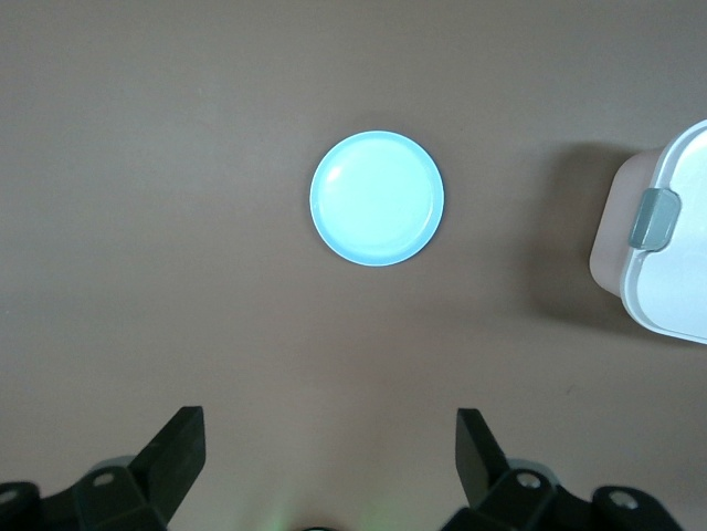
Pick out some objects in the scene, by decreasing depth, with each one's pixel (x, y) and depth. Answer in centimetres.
light blue plate: [377, 198]; 60.6 cm
white plastic food container: [650, 248]; 45.4 cm

